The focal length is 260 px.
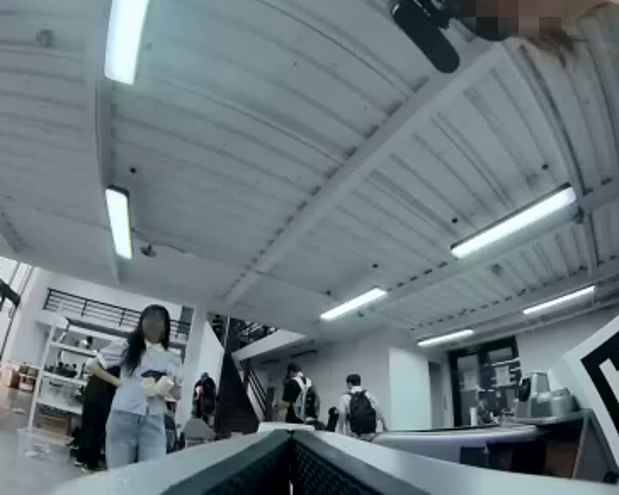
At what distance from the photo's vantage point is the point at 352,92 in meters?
1.742

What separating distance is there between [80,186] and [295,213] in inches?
92.98

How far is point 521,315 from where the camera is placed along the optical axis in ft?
14.450

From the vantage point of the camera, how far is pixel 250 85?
1.692m

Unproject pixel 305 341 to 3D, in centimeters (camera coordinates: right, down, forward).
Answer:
(-7.7, 202.3, 531.0)

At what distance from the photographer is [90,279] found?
3470 millimetres

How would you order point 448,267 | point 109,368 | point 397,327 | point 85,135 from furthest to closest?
point 397,327
point 448,267
point 85,135
point 109,368

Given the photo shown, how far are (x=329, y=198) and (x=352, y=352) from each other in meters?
4.114

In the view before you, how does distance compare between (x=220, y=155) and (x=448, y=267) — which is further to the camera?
(x=448, y=267)

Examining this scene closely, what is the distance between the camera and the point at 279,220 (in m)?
2.827

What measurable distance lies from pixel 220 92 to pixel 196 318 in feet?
11.704

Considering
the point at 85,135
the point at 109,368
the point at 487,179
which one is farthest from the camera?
the point at 487,179

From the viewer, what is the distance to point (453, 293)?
4.017m

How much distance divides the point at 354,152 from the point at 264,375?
221.61 inches

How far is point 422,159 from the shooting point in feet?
7.002

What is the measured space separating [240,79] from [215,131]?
0.485 metres

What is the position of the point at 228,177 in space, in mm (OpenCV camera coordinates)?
(-736, -666, 2350)

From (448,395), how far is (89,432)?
6.983 m

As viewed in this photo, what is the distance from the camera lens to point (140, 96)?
1.637 meters

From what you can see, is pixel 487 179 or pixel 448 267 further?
pixel 448 267

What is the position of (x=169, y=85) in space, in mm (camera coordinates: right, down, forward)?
(-958, -1205, 1617)

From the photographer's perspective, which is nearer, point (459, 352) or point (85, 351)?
point (85, 351)

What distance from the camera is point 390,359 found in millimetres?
4743
